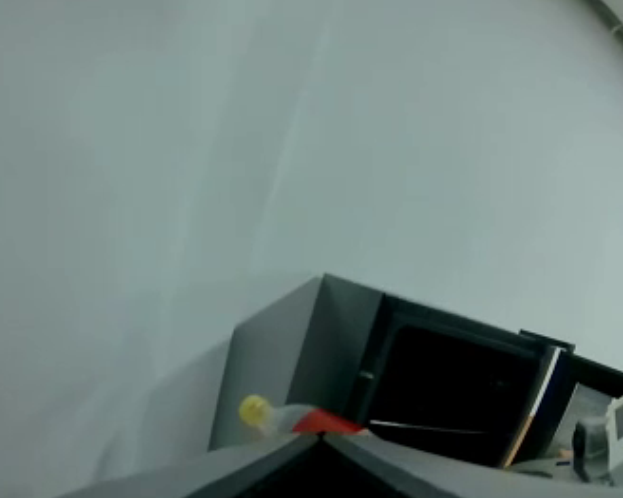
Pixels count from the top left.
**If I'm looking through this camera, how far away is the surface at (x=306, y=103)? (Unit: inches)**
26.3

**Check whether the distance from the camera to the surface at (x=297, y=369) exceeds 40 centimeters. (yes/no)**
yes

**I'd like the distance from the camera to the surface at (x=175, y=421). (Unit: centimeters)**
55.1

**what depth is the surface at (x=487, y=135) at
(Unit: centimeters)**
76.0

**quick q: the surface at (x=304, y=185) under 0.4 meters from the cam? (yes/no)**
no

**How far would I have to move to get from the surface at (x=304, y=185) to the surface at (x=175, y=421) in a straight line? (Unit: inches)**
24.7

